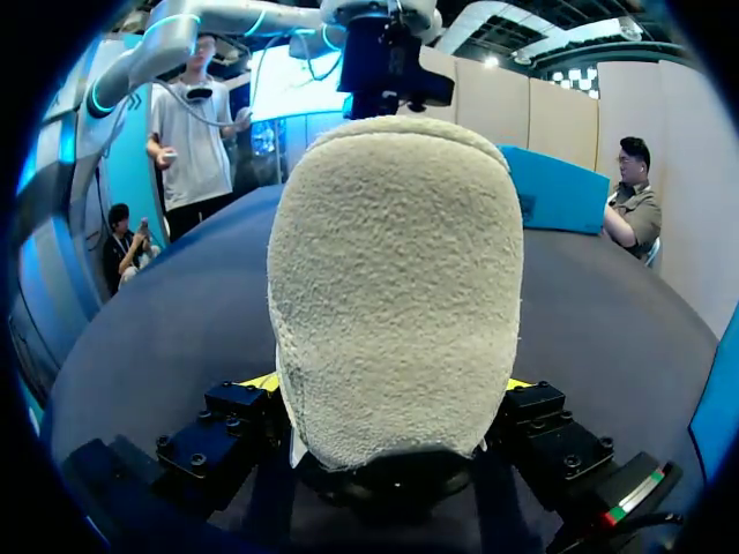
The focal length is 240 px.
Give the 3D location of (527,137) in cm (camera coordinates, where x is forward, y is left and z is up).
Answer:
(182.2, -142.0, 147.0)

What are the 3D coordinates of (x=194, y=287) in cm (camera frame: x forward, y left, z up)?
(21.3, 21.6, -0.5)

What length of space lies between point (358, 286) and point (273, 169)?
221.4 cm

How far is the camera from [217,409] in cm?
6.1

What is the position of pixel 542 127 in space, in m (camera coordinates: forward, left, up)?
(1.694, -1.572, 1.575)

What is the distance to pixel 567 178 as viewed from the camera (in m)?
0.329

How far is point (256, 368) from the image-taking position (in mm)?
135

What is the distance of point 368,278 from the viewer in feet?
0.176

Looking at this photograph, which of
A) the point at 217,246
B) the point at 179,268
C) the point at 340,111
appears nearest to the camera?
the point at 179,268

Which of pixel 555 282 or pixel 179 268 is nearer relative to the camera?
pixel 555 282

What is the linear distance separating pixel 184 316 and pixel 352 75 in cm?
26.8

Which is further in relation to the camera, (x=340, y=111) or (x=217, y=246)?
(x=340, y=111)

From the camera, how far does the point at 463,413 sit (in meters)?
0.057

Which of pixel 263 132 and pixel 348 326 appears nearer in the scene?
pixel 348 326

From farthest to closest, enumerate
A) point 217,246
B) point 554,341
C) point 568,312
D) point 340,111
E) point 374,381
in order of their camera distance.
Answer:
point 340,111 → point 217,246 → point 568,312 → point 554,341 → point 374,381

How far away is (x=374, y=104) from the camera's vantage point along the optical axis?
177 millimetres

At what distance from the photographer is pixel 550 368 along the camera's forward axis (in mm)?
131

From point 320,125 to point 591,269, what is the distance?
2016mm

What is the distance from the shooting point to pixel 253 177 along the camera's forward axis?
1.766m

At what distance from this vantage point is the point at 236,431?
2.13 inches

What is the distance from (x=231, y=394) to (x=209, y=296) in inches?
7.35

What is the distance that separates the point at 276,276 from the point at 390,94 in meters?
0.207

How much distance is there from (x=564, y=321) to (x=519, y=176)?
0.891ft
